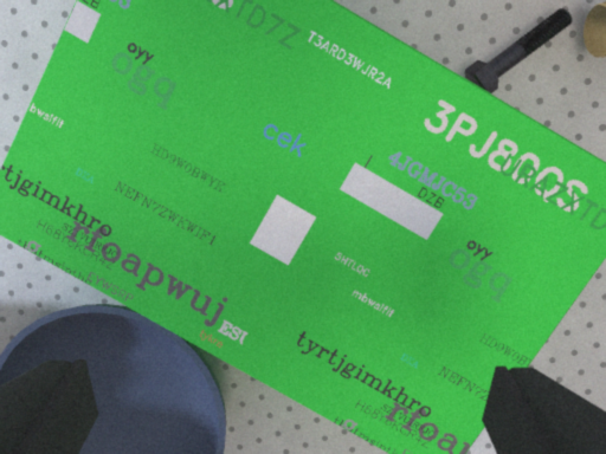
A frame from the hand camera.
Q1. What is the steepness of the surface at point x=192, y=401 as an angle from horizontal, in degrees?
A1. about 23 deg

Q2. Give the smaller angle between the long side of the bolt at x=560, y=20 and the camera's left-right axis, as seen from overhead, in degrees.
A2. about 37 deg

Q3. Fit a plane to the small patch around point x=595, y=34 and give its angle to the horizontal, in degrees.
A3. about 90 deg

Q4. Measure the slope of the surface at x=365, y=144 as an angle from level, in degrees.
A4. about 0 deg

